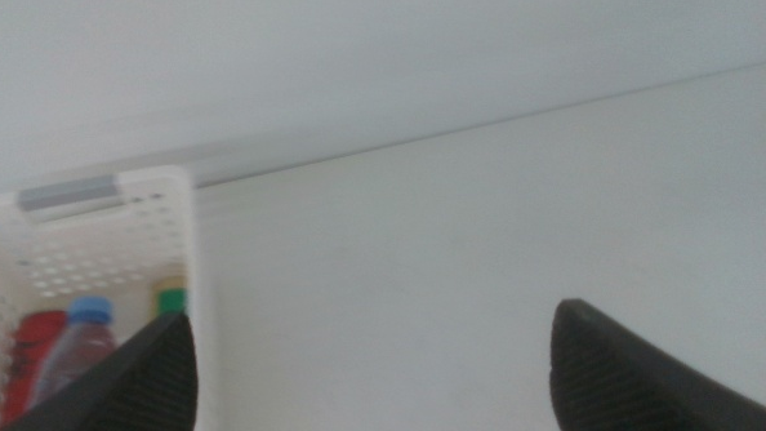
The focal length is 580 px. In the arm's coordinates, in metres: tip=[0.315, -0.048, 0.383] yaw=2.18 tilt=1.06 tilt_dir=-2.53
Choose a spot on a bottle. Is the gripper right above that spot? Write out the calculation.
Bottle: at (85, 345)
Going straight down, the gripper lands: below the image
Offset right in the image ≈ -0.209 m
Offset up in the image ≈ 0.141 m
Image right, in the arm's axes = (cos(yaw), sin(yaw)) = (cos(2.18), sin(2.18)) = (-0.572, 0.820)
Image up, in the arm's axes = (-sin(yaw), cos(yaw)) = (-0.820, -0.572)
Move = offset right × image right + offset up × image up = -0.209 × (-0.572, 0.820) + 0.141 × (-0.820, -0.572) = (0.004, -0.252) m
Target = tip + move = (0.315, -0.048) + (0.004, -0.252) = (0.319, -0.300) m
Distance to move = √(0.004² + (-0.252)²) = 0.252 m
Lined up (within 0.02 m)? 0.252 ≥ 0.02, so no
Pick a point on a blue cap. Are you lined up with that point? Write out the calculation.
Blue cap: at (90, 309)
Going straight down, the gripper lands: below the image
Offset right in the image ≈ -0.211 m
Offset up in the image ≈ 0.168 m
Image right, in the arm's axes = (cos(yaw), sin(yaw)) = (cos(2.18), sin(2.18)) = (-0.572, 0.820)
Image up, in the arm's axes = (-sin(yaw), cos(yaw)) = (-0.820, -0.572)
Move = offset right × image right + offset up × image up = -0.211 × (-0.572, 0.820) + 0.168 × (-0.820, -0.572) = (-0.017, -0.269) m
Target = tip + move = (0.315, -0.048) + (-0.017, -0.269) = (0.298, -0.317) m
Distance to move = √((-0.017)² + (-0.269)²) = 0.270 m
Lined up (within 0.02 m)? 0.270 ≥ 0.02, so no
